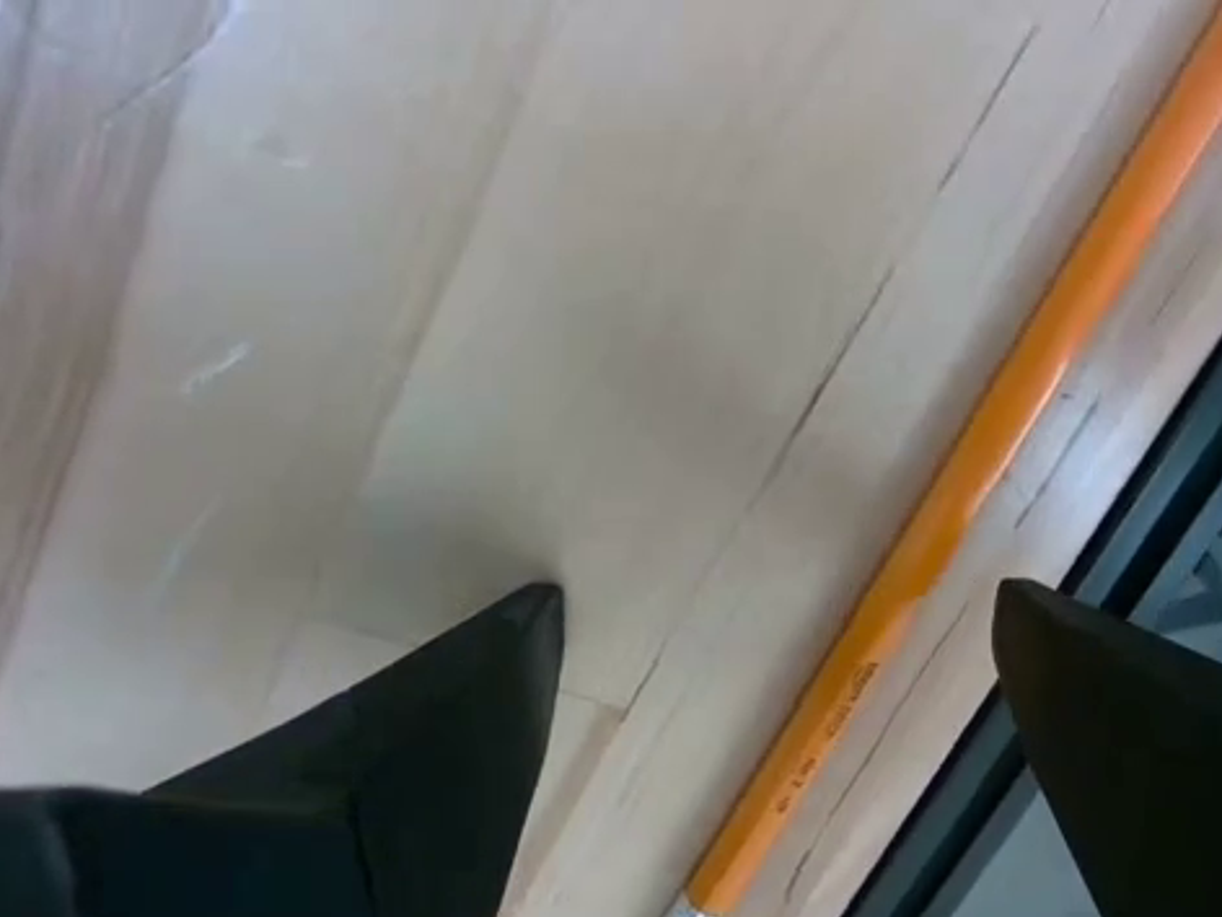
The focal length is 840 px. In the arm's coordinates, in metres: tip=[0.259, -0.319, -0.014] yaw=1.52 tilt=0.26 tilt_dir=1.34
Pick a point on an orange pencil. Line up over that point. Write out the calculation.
Orange pencil: at (1124, 234)
Going straight down, the gripper lands at: (769, 621)
Offset right in the picture ≈ 0.034 m
Offset up in the picture ≈ 0.049 m
Picture right, in the arm's axes = (cos(yaw), sin(yaw)) = (cos(1.52), sin(1.52)) = (0.051, 0.999)
Picture up, in the arm's axes = (-sin(yaw), cos(yaw)) = (-0.999, 0.051)
Move = offset right · picture right + offset up · picture up = 0.034 · (0.051, 0.999) + 0.049 · (-0.999, 0.051) = (-0.047, 0.036) m
Target = tip + move = (0.259, -0.319) + (-0.047, 0.036) = (0.212, -0.283) m
Length of the move = √((-0.047)² + 0.036²) = 0.059 m
Lined up before the move (within 0.02 m)? 0.059 ≥ 0.02, so no
